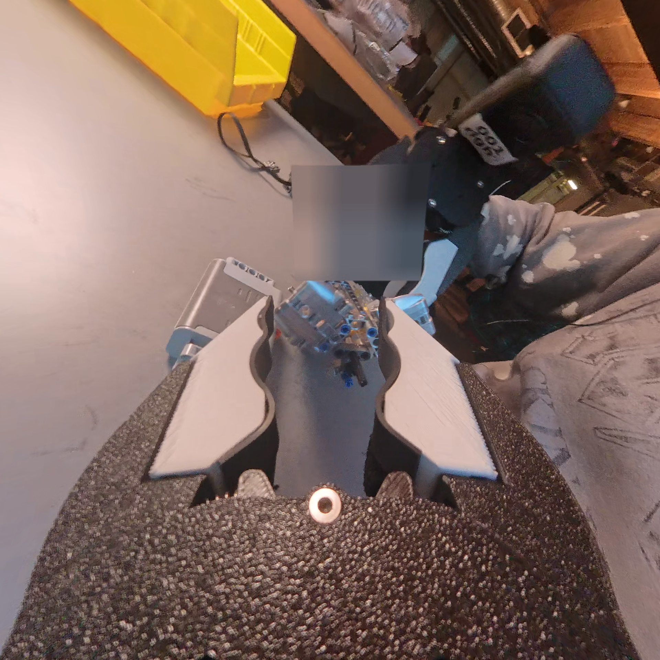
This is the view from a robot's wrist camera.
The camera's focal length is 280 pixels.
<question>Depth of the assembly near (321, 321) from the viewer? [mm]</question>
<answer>160</answer>
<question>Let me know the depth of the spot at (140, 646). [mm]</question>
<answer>37</answer>
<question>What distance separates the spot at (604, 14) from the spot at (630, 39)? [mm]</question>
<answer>455</answer>
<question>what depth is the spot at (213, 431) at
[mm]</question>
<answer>70</answer>
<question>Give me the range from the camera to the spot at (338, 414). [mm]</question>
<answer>222</answer>
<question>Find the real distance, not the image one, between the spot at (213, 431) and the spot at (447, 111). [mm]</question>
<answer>6600</answer>
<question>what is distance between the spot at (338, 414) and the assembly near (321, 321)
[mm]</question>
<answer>96</answer>
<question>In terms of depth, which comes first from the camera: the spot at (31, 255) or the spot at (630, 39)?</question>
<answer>spot at (31, 255)</answer>
